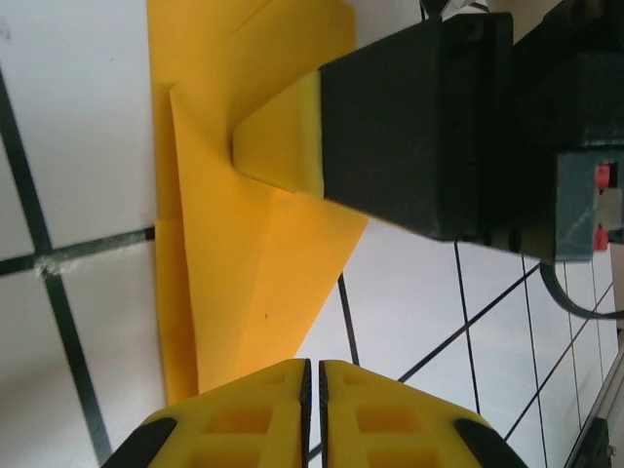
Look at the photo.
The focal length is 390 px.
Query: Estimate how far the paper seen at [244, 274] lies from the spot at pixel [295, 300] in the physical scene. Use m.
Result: 0.026 m.
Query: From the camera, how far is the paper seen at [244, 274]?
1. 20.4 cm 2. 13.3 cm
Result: 2
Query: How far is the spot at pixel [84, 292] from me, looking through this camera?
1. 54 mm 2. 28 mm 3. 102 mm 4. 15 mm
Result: 3
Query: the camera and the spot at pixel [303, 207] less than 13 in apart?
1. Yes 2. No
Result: 1
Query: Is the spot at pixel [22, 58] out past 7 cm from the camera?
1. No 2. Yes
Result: 2
